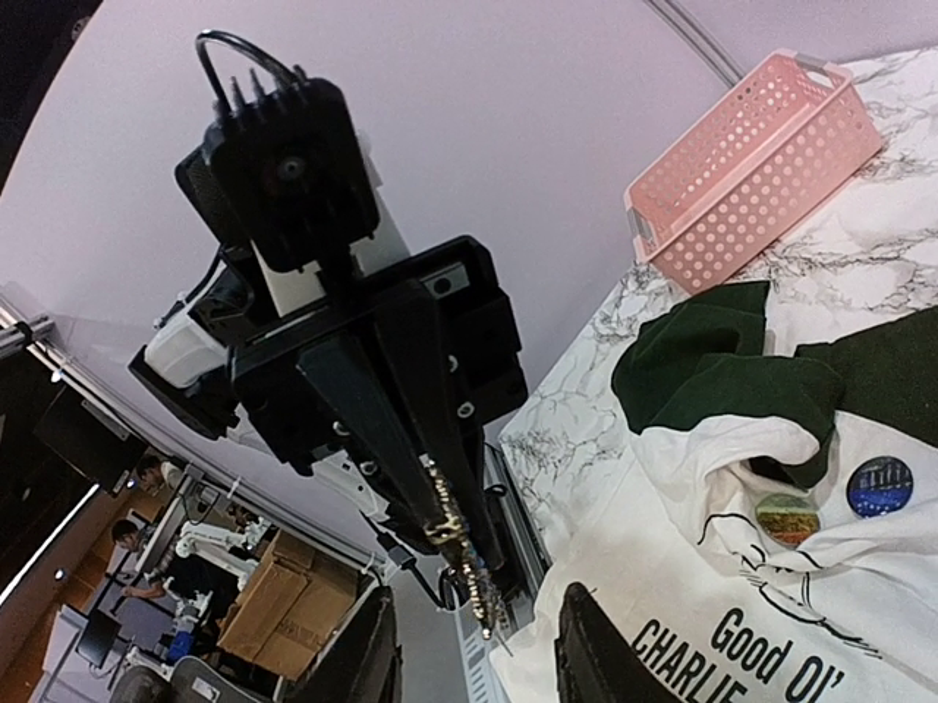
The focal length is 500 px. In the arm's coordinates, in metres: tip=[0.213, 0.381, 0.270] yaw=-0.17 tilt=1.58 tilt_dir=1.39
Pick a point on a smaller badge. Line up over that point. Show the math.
Smaller badge: pixel (786, 516)
Going straight down, the gripper lands at: (480, 608)
Gap right in the image ≈ 0.029 m
Gap up in the image ≈ 0.124 m
Image right, in the arm's axes = (cos(yaw), sin(yaw)) = (cos(-0.17), sin(-0.17)) = (0.986, -0.169)
Image up, in the arm's axes = (-sin(yaw), cos(yaw)) = (0.169, 0.986)
Move = gap right × image right + gap up × image up = 0.029 × (0.986, -0.169) + 0.124 × (0.169, 0.986) = (0.050, 0.117) m
Target = tip + move = (0.213, 0.381) + (0.050, 0.117) = (0.263, 0.498) m
Distance to move = √(0.050² + 0.117²) = 0.127 m
Lined up before the move (within 0.02 m)? 0.127 ≥ 0.02, so no
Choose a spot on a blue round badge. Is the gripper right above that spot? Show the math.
Blue round badge: pixel (881, 484)
Going straight down, the gripper lands at: (480, 608)
Gap right in the image ≈ 0.086 m
Gap up in the image ≈ 0.102 m
Image right, in the arm's axes = (cos(yaw), sin(yaw)) = (cos(-0.17), sin(-0.17)) = (0.986, -0.169)
Image up, in the arm's axes = (-sin(yaw), cos(yaw)) = (0.169, 0.986)
Move = gap right × image right + gap up × image up = 0.086 × (0.986, -0.169) + 0.102 × (0.169, 0.986) = (0.102, 0.086) m
Target = tip + move = (0.213, 0.381) + (0.102, 0.086) = (0.315, 0.467) m
Distance to move = √(0.102² + 0.086²) = 0.133 m
Lined up (within 0.02 m)? 0.133 ≥ 0.02, so no
